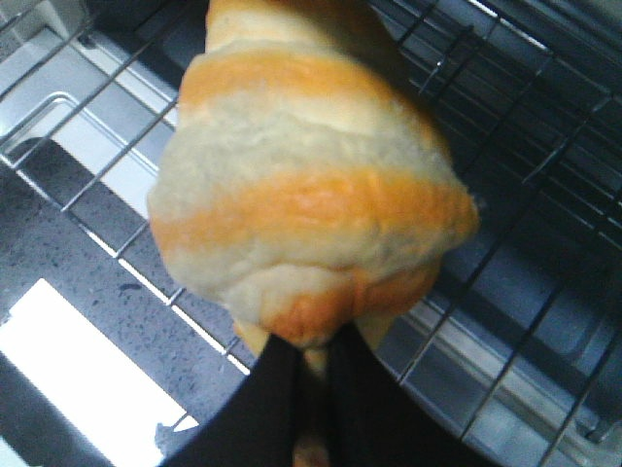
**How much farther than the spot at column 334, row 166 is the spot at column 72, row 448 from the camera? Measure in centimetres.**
8.7 centimetres

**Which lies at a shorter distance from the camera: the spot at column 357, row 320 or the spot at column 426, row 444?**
the spot at column 426, row 444

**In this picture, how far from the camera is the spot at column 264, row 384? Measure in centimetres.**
8.3 centimetres

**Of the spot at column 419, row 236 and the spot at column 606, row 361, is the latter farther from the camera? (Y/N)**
Y

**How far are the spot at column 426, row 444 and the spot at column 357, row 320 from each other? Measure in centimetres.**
4.6 centimetres

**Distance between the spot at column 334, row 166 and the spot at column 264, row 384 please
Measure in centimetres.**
4.8 centimetres

